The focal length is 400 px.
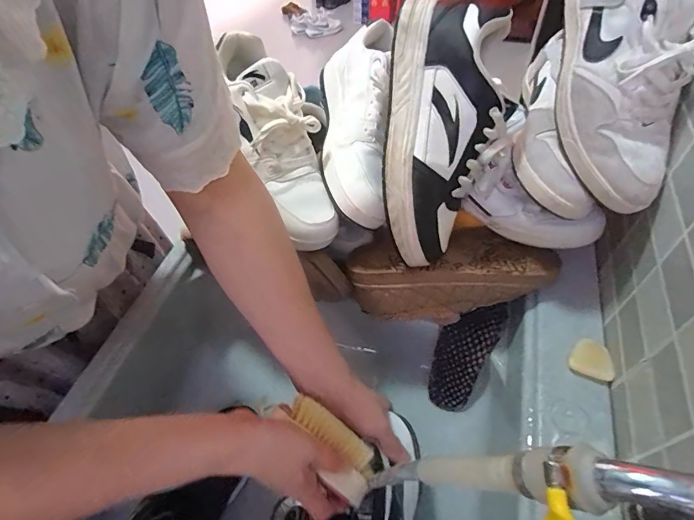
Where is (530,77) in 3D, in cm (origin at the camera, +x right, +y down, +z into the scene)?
(22.8, -22.7, 50.4)

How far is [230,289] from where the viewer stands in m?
0.377

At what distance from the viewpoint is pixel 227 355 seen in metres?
0.608

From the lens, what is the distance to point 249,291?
36.7 cm

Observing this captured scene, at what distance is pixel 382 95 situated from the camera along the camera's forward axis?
0.462m

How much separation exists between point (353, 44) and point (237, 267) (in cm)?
33.9

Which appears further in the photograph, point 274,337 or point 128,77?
point 274,337

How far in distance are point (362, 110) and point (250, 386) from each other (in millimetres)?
422

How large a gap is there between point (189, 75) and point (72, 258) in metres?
0.146

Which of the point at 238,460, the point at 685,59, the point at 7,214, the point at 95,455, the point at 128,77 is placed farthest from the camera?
the point at 685,59

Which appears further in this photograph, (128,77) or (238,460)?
(238,460)

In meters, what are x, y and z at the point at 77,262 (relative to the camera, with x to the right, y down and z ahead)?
(-0.187, 0.002, 0.273)

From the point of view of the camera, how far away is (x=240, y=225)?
34.9 centimetres

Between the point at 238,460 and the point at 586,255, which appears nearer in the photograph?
the point at 238,460

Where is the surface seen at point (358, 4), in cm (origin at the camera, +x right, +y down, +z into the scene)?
(6.6, -158.1, 247.8)

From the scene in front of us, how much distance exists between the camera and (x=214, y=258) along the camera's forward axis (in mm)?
362

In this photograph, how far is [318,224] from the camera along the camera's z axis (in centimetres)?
45.2

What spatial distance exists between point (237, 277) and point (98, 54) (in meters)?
0.197

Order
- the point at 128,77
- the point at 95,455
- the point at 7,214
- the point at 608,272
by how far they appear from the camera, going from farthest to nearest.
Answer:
the point at 608,272, the point at 95,455, the point at 128,77, the point at 7,214

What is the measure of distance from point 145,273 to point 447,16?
47.9 cm

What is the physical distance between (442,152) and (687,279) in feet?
0.751

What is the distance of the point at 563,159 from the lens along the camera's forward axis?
1.329ft

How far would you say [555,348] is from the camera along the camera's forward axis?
44.6 cm
